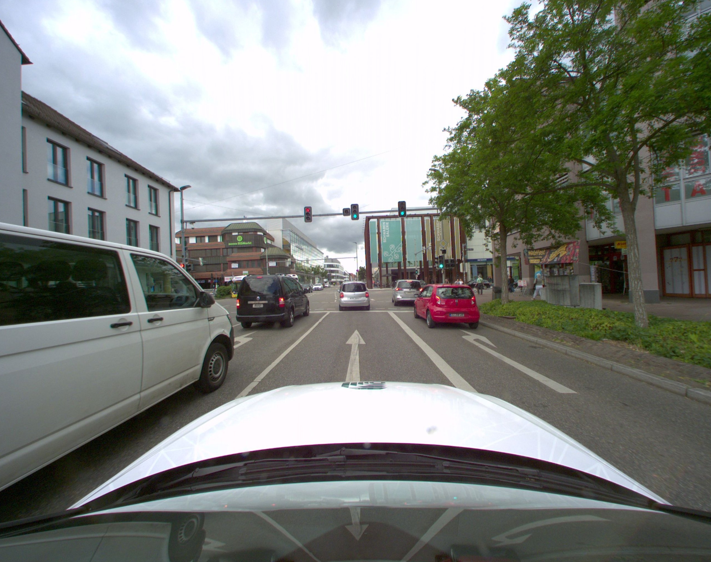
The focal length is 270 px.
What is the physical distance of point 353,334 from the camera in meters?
7.73

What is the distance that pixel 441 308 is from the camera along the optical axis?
847 cm

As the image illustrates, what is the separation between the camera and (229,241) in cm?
6180

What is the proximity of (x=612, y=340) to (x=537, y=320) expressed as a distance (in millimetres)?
1909

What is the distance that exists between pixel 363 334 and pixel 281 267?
5086 centimetres

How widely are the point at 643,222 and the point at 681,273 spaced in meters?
3.90

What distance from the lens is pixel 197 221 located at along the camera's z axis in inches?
710

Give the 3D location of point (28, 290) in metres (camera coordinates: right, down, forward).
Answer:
(-3.17, 0.09, 2.66)

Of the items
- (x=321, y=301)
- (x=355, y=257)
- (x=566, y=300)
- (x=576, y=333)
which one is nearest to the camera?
(x=576, y=333)

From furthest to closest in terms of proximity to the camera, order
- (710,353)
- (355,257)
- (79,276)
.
(355,257) → (710,353) → (79,276)

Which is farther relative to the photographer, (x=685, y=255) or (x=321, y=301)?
(x=321, y=301)

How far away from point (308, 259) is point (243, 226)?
23811 mm

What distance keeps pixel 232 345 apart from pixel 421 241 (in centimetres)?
4594

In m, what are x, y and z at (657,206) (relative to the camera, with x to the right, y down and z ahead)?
(13.34, -3.22, 11.55)

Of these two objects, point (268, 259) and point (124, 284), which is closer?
point (124, 284)

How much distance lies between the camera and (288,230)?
7580 centimetres

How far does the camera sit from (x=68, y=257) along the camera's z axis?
2.33 metres

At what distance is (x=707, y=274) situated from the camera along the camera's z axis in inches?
474

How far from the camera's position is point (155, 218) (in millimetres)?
22162

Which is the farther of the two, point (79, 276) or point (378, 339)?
point (378, 339)

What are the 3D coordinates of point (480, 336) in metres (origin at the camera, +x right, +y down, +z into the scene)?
(3.49, 1.52, 7.43)

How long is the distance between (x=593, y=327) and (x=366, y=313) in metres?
8.53

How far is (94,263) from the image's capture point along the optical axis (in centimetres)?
250
